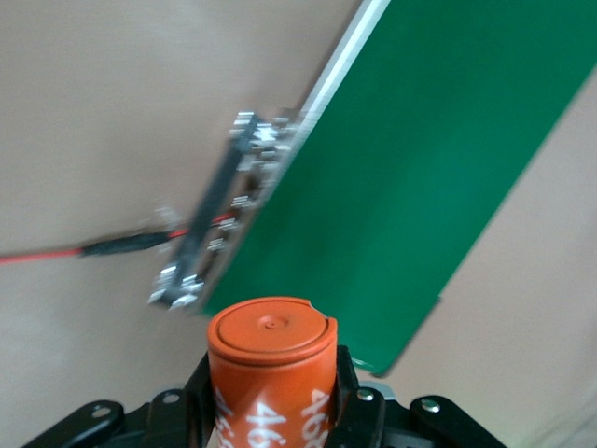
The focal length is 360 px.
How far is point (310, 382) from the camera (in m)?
0.110
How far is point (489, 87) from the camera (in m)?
0.214
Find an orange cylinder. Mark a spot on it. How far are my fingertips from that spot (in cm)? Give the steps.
Where the fingertips would meet: at (278, 364), depth ≈ 16.4 cm
Orange cylinder: at (270, 344), depth ≈ 11.1 cm
Forward = object depth − fingertip depth = 11.1 − 16.4 = -5.3 cm
Right of the fingertips ≈ 0.1 cm
Down from the fingertips ≈ -2.6 cm
Distance = √(forward² + right² + down²) = √((-5.3)² + 0.1² + (-2.6)²) = 5.9 cm
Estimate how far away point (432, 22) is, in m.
0.192
